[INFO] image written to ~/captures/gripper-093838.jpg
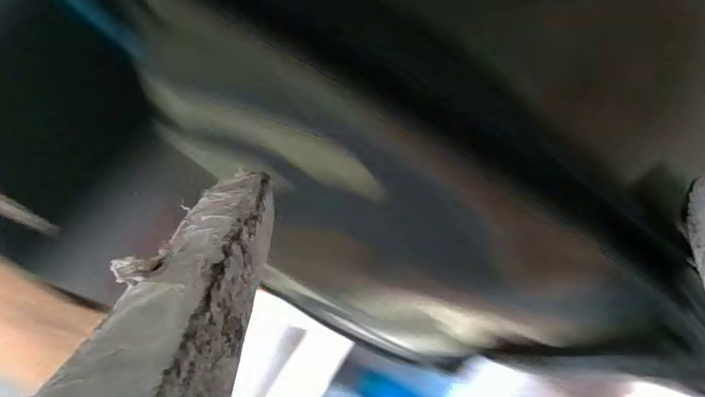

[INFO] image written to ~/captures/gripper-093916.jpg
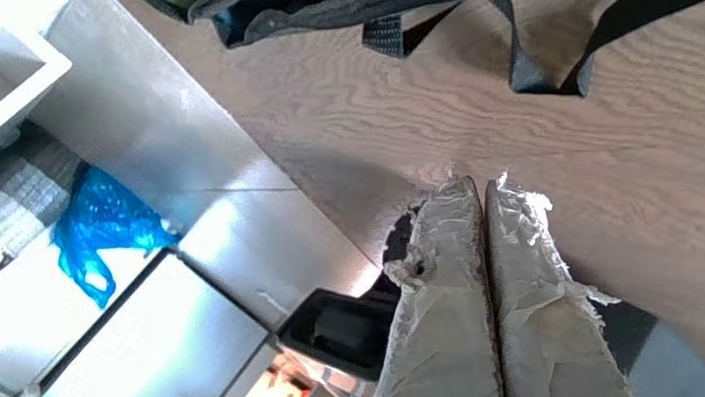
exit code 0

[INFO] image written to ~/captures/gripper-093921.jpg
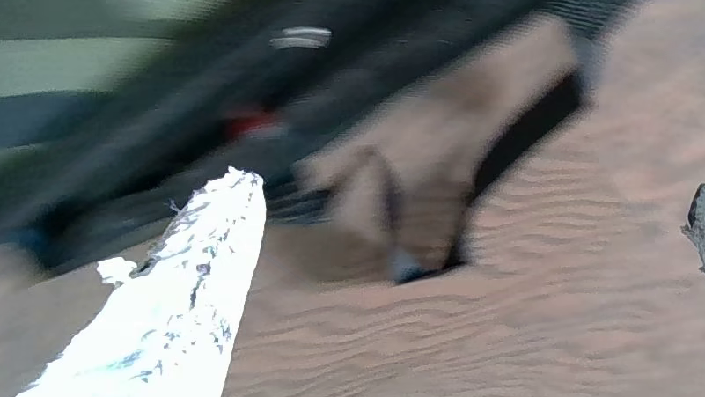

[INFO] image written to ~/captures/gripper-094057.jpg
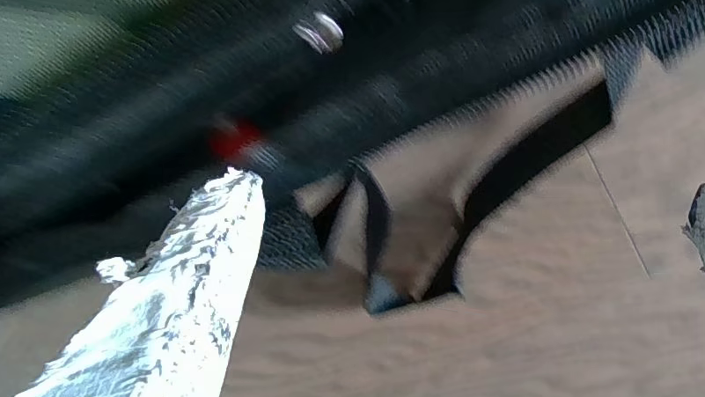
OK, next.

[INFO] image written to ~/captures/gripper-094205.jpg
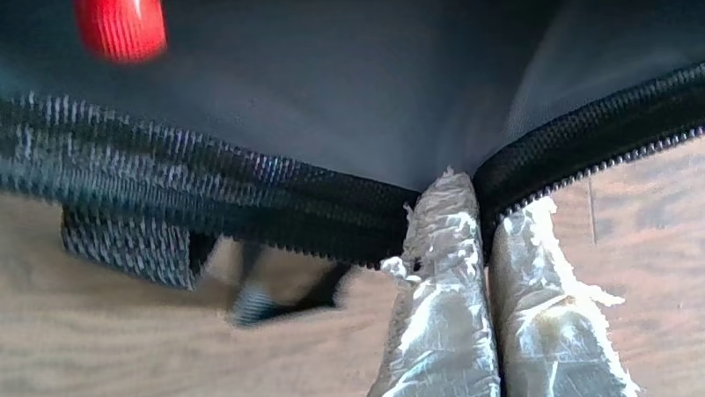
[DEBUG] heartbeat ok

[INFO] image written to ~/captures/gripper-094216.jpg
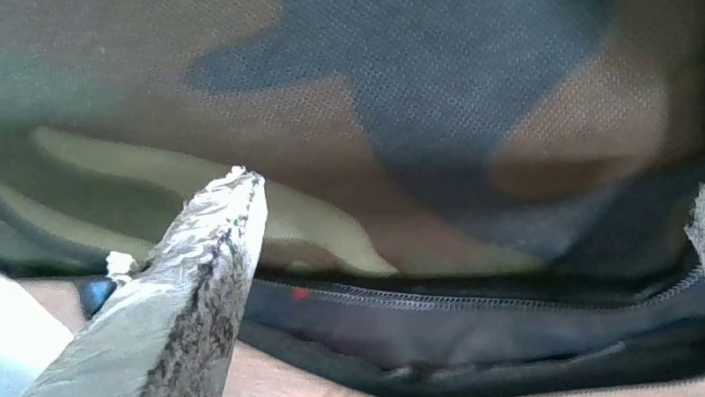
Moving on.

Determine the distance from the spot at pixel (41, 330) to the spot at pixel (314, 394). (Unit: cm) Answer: 37.9 cm
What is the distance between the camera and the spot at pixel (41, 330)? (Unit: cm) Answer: 72.8 cm
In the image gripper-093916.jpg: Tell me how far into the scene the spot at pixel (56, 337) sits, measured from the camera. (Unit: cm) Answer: 249.6 cm
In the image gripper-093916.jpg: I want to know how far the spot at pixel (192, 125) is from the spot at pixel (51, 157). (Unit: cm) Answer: 128.4 cm
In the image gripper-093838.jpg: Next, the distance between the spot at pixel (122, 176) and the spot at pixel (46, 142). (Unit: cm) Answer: 4.7 cm
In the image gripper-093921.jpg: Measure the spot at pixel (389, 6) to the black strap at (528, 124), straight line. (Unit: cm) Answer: 19.3 cm
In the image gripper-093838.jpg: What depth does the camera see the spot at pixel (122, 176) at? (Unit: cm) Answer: 39.6 cm
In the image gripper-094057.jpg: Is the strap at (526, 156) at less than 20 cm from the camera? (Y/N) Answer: N
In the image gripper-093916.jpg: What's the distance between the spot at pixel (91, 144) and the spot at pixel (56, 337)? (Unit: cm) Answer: 107.9 cm
